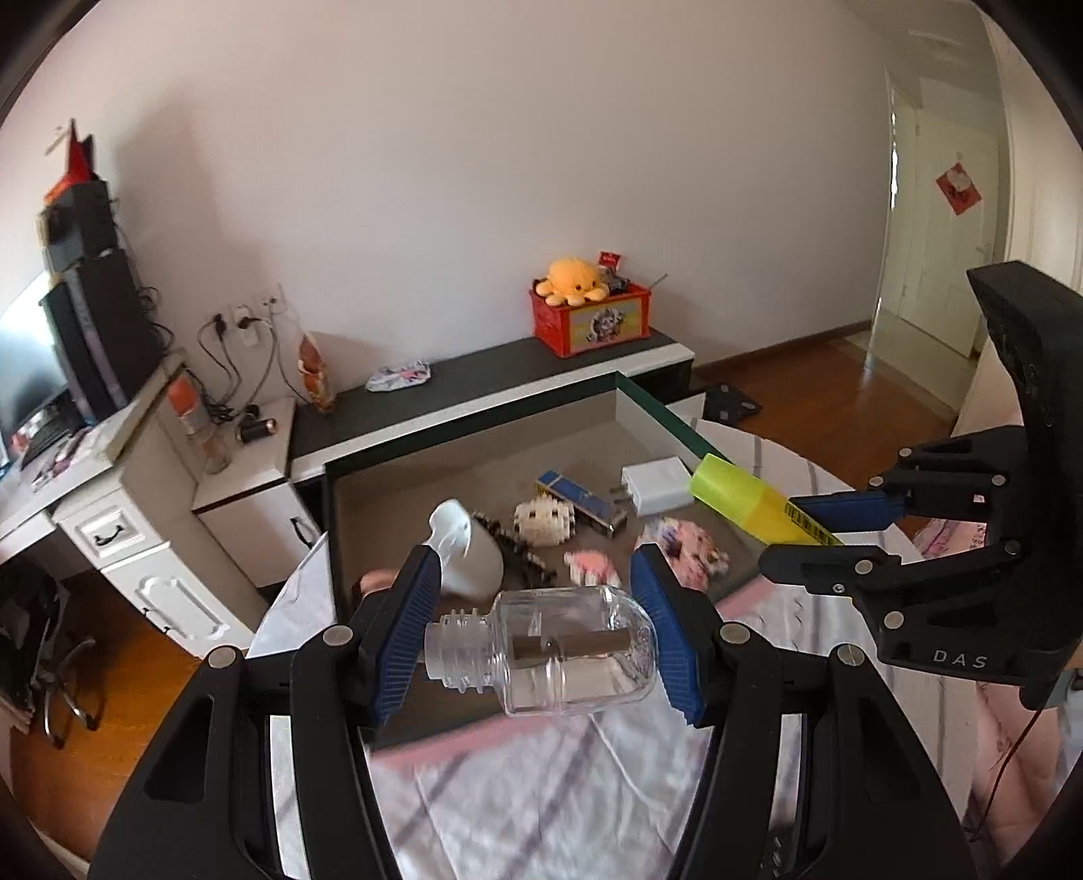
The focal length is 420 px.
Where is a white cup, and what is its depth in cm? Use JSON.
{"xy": [472, 563], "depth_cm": 24.4}
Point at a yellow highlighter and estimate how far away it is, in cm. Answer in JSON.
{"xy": [723, 487], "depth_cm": 15.7}
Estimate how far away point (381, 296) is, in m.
1.097
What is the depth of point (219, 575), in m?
0.824
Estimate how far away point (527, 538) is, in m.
0.290
